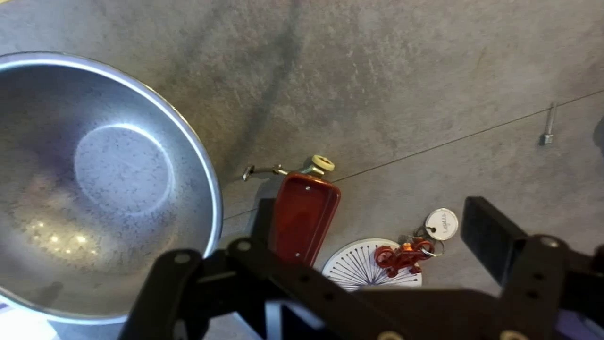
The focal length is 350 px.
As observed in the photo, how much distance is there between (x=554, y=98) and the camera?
31.0 centimetres

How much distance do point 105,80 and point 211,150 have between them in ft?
0.32

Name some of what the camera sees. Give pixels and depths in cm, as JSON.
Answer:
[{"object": "red motorcycle keychain", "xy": [401, 257], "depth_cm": 33.7}, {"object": "white round coaster", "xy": [347, 264], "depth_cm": 34.3}, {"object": "cart", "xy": [306, 213], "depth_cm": 29.6}]

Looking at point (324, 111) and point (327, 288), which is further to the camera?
point (324, 111)

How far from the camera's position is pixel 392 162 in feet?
1.05

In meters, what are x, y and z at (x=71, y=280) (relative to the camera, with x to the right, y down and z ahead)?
(-0.195, 0.091, 0.289)

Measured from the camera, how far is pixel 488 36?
289mm

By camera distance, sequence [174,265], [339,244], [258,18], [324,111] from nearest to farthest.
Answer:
1. [174,265]
2. [258,18]
3. [324,111]
4. [339,244]

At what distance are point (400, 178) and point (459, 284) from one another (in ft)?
0.46

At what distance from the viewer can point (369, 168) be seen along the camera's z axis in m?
0.32

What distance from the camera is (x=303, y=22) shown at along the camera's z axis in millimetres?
278

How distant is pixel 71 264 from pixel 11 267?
0.04 m

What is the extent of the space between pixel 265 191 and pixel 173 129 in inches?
3.89

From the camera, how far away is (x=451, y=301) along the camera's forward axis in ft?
0.30

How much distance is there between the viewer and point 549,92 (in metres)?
0.31

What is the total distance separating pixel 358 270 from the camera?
0.34 metres

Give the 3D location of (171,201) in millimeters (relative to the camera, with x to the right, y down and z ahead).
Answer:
(-122, 27, 317)

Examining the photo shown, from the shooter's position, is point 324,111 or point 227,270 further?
point 324,111
